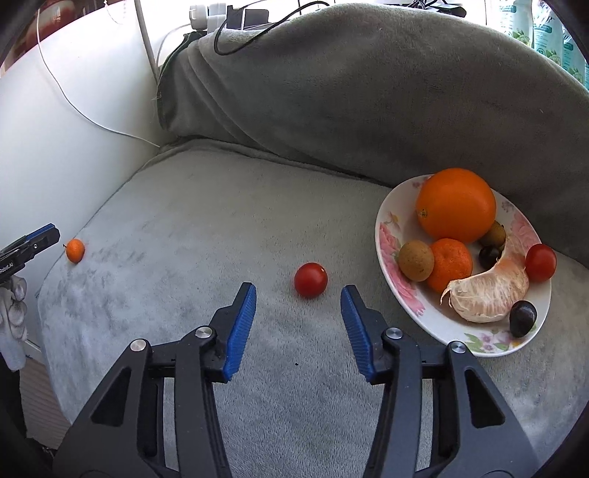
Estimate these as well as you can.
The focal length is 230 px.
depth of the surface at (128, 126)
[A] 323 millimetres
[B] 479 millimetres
A
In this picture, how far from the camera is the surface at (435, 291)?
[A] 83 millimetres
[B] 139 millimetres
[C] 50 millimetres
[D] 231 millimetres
B
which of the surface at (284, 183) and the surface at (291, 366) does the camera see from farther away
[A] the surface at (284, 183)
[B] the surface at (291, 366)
A
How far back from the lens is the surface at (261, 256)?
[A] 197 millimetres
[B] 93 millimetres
A
